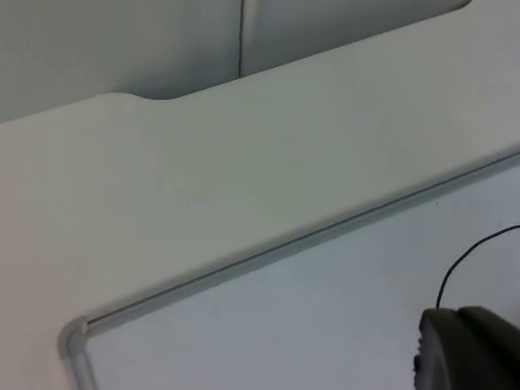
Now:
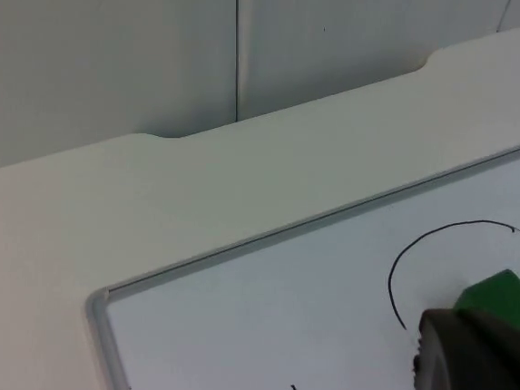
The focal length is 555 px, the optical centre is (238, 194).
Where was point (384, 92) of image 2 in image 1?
[426, 39]
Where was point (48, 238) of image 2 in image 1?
[8, 245]
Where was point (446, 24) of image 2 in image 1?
out of view
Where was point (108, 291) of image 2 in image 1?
[86, 323]
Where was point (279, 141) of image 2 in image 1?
[296, 106]
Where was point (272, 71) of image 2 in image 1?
[289, 11]
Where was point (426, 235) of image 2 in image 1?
[482, 241]
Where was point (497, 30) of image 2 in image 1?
out of view
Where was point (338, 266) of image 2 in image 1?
[374, 284]
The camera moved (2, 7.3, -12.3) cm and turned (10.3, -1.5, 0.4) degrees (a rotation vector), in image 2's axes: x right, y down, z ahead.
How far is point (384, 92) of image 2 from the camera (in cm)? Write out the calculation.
In image 1: (426, 39)
Lens distortion: small
Corrected for the turn = (426, 39) rotated by (-10.3, 1.5, -0.4) degrees = (435, 140)
Disparity in x = 435 - 384 = 51 px
Pixels from centre = 435 - 238 = 197 px
Depth = (focal length * move right - pixels from centre * move ahead) / disparity = (555 * 2 - 197 * (-12.3)) / 51 = (1110 - (-2423.1)) / 51 = 3533.1 / 51 = 69.3 cm
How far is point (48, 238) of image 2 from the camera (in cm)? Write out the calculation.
In image 1: (8, 245)
Lens distortion: small
Corrected for the turn = (8, 245) rotated by (-10.3, 1.5, -0.4) degrees = (18, 349)
Disparity in y = 349 - 238 = 111 px
Pixels from centre = 349 - 194 = 155 px
Depth = (focal length * move down - pixels from centre * move ahead) / disparity = (555 * 7.3 - 155 * (-12.3)) / 111 = (4051.5 - (-1906.5)) / 111 = 5958 / 111 = 53.7 cm
